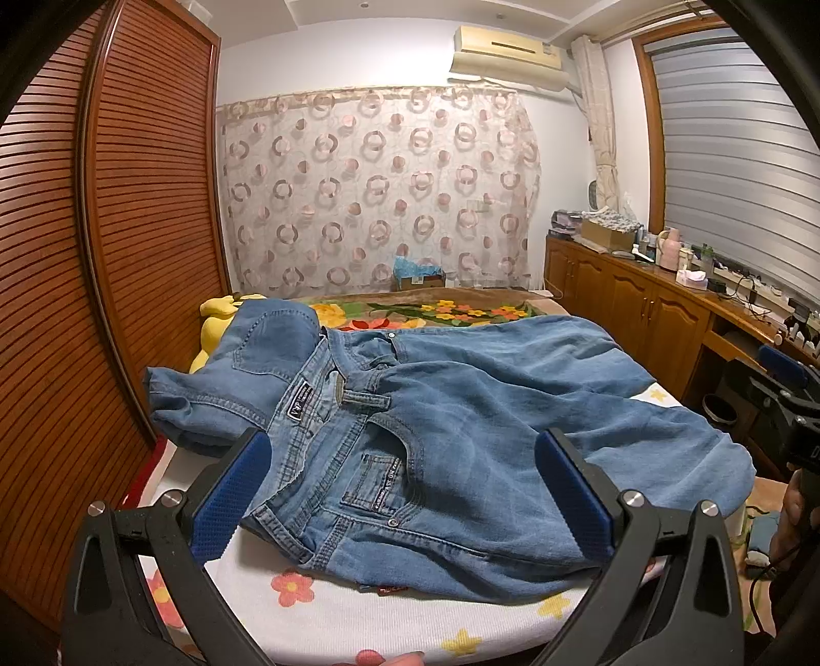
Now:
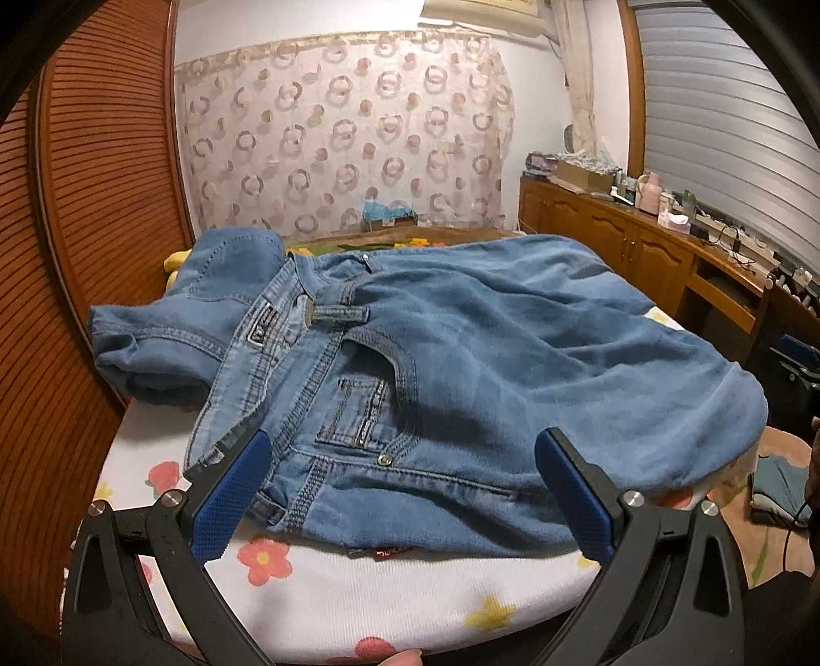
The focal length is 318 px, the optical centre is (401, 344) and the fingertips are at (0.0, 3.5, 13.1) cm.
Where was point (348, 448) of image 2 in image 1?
[366, 510]
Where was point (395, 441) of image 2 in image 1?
[403, 508]
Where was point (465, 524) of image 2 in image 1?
[449, 575]
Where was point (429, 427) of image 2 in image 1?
[430, 499]
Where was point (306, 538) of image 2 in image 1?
[328, 575]
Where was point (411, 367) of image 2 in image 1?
[420, 452]
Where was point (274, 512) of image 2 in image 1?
[305, 554]
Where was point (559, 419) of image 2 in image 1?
[539, 498]
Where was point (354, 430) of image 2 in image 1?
[372, 497]
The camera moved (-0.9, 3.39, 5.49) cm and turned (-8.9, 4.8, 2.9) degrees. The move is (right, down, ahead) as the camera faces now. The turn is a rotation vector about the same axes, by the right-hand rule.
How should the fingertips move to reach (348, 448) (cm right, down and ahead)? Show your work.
Match in image 1: (366, 510)
Lens distortion: too large to triangulate
Depth by eye ≈ 19.5 cm
Right of the camera ≈ -3.4 cm
Down from the camera ≈ 6.7 cm
From the fingertips = (right, down, depth) - fingertips = (-3.4, 6.7, 19.5) - (0.0, 3.5, 13.1) = (-3.4, 3.2, 6.4) cm
Would closing now pinch that exact spot? no
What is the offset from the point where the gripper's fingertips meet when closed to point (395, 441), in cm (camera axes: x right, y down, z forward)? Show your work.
Match in image 1: (403, 508)
Lens distortion: too large to triangulate
Depth by eye ≈ 19.7 cm
Right of the camera ≈ -0.4 cm
Down from the camera ≈ 6.3 cm
From the fingertips = (right, down, depth) - fingertips = (-0.4, 6.3, 19.7) - (0.0, 3.5, 13.1) = (-0.4, 2.8, 6.6) cm
Would closing now pinch that exact spot? no
